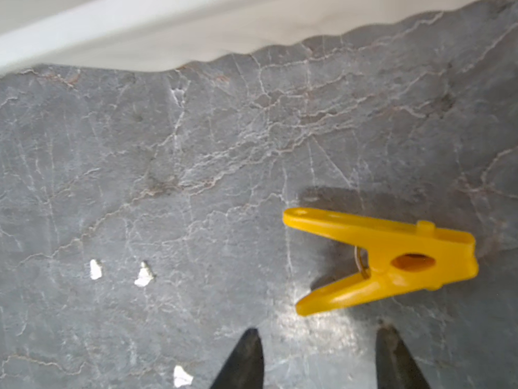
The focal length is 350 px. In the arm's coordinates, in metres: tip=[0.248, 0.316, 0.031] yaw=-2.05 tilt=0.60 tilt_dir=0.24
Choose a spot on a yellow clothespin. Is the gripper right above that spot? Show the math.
Yellow clothespin: at (421, 256)
Spot straight below the gripper: (340, 316)
Gap right in the image ≈ 0.026 m
Gap up in the image ≈ 0.024 m
Image right, in the arm's axes = (cos(yaw), sin(yaw)) = (cos(-2.05), sin(-2.05)) = (-0.461, -0.887)
Image up, in the arm's axes = (-sin(yaw), cos(yaw)) = (0.887, -0.461)
Move = gap right × image right + gap up × image up = 0.026 × (-0.461, -0.887) + 0.024 × (0.887, -0.461) = (0.009, -0.034) m
New position = tip + move = (0.248, 0.316) + (0.009, -0.034) = (0.257, 0.282) m
Distance to move = √(0.009² + (-0.034)²) = 0.035 m
Lined up (within 0.02 m)? 0.035 ≥ 0.02, so no
